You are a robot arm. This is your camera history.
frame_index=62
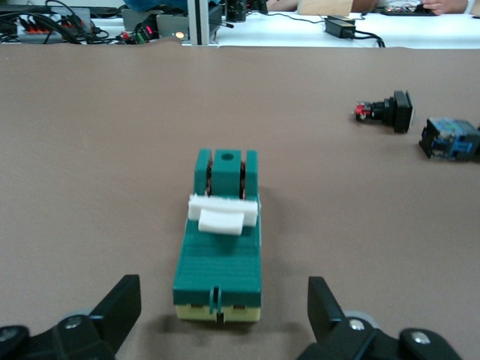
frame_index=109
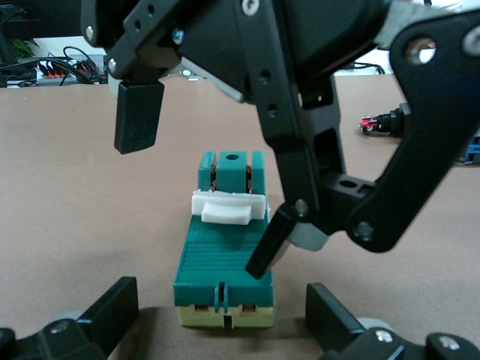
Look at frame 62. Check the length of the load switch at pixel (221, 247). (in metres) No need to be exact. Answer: about 0.11 m
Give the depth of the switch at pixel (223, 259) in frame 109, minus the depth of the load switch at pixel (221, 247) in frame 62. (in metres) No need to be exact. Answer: -0.02 m
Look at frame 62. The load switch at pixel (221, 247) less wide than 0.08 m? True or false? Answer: true
